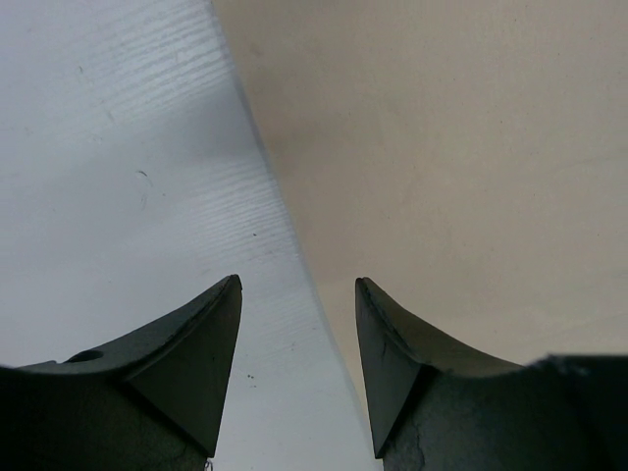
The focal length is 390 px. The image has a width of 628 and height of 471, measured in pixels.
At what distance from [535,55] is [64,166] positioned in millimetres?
252

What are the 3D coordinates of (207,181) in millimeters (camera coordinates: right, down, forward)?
(-57, -32, 210)

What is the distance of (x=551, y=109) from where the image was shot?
0.21 meters

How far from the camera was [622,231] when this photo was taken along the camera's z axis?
261mm

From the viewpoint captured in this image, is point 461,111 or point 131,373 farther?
point 461,111

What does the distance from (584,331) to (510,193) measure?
150mm

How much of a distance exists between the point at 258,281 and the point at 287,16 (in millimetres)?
147

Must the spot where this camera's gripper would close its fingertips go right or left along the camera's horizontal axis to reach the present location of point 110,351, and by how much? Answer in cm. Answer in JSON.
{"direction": "left", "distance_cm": 3.6}

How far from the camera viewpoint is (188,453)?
0.293ft

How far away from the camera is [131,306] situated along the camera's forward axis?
23.9 centimetres

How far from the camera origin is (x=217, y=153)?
0.20 m

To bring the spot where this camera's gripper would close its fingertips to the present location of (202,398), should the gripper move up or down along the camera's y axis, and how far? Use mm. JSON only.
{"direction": "down", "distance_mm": 24}

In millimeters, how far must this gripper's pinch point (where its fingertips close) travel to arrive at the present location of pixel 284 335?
127

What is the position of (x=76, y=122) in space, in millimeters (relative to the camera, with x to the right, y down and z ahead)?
(-116, -58, 187)

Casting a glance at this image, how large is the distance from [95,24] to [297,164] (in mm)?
112

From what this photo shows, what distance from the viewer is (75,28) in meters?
0.17

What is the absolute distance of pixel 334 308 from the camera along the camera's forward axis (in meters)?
0.26

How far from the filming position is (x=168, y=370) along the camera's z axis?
0.250ft

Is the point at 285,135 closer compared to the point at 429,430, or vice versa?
the point at 429,430

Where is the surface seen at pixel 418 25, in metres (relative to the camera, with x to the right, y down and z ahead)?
(0.052, -0.105, 0.187)

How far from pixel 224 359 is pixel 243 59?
0.14m

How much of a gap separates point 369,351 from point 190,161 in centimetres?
14.2

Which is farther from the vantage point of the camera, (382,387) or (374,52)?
(374,52)

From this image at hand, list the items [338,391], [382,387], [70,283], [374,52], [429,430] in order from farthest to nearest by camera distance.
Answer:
[338,391]
[70,283]
[374,52]
[382,387]
[429,430]

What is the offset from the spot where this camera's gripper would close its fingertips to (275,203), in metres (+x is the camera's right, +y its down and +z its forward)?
(-0.016, -0.038, 0.071)

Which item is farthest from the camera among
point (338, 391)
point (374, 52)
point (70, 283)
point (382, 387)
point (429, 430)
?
point (338, 391)

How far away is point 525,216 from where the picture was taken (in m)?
0.25
